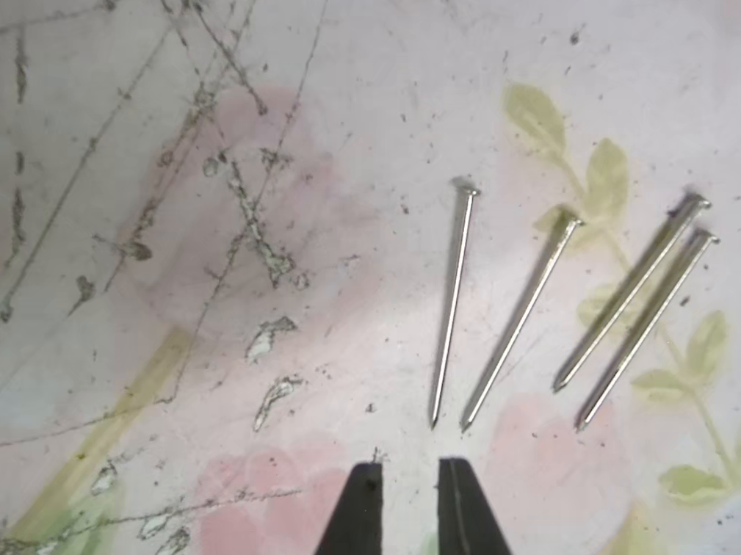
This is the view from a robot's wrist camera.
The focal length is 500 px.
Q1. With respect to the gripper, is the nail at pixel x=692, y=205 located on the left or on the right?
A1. right

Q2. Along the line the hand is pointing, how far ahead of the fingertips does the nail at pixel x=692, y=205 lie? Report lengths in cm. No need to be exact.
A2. 8 cm forward.

